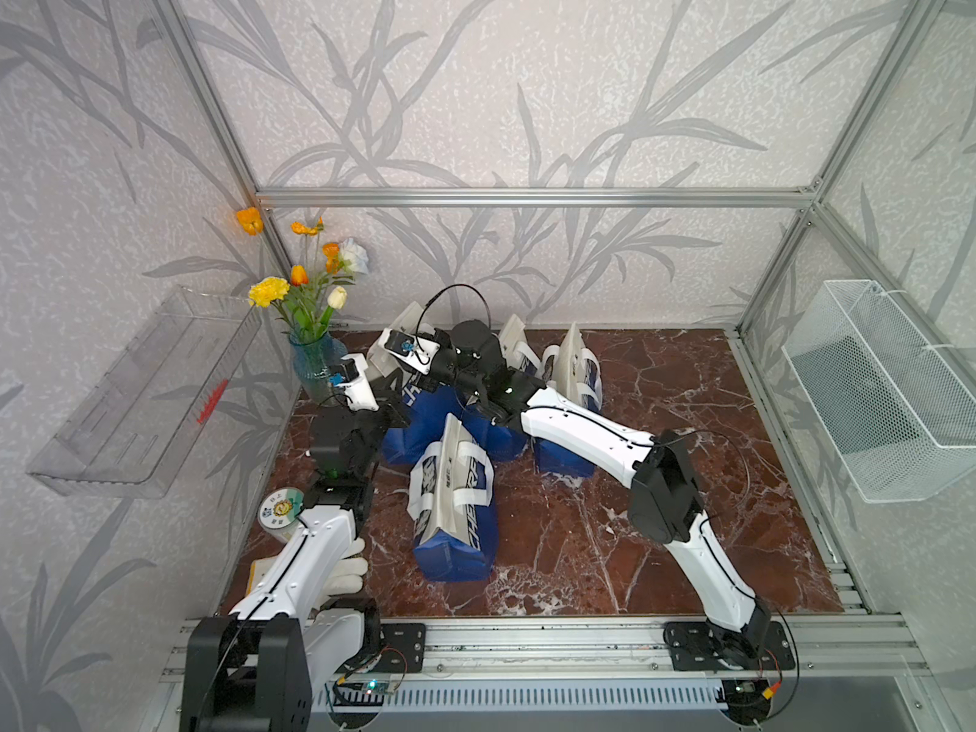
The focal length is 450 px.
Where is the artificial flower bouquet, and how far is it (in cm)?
(305, 304), 95.0 cm
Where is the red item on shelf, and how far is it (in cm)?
(218, 391), 70.1 cm
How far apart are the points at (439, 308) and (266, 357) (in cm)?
43.7
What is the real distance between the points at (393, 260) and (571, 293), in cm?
46.4
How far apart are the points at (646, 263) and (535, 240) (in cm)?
28.8
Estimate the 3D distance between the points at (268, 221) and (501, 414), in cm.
72.9
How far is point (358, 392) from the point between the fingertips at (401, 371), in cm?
11.6
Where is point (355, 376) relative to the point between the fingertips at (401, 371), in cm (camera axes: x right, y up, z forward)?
-4.3, -0.6, -11.0
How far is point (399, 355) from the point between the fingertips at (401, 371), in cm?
13.1
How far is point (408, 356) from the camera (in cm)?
66.5
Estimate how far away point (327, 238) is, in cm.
105.8
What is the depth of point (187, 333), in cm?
79.2
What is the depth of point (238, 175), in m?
0.897
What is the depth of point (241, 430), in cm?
94.5
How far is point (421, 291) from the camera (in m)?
1.187
